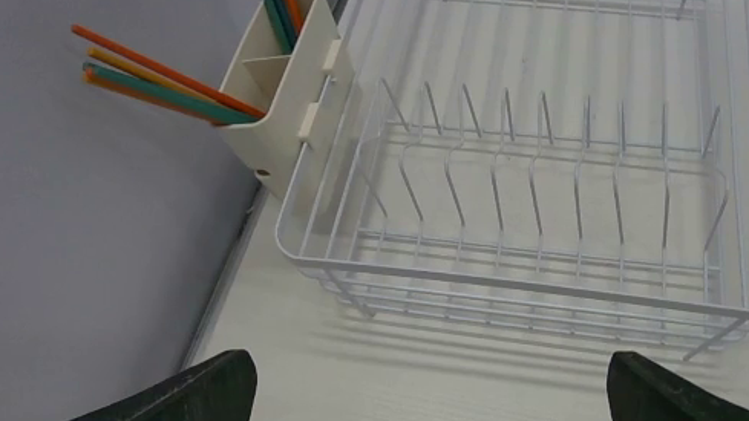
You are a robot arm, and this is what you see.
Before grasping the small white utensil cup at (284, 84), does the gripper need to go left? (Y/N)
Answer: Y.
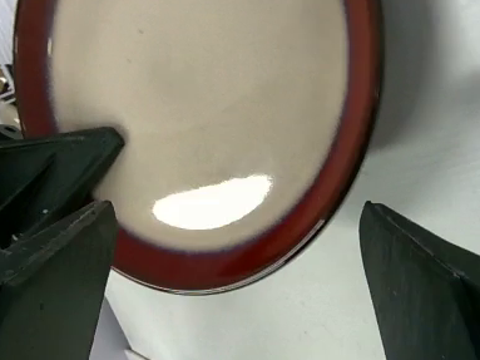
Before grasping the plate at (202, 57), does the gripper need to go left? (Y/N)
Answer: Y.
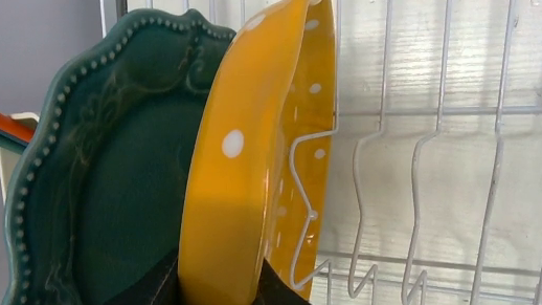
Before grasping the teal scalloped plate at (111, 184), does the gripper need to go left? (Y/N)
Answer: Y.
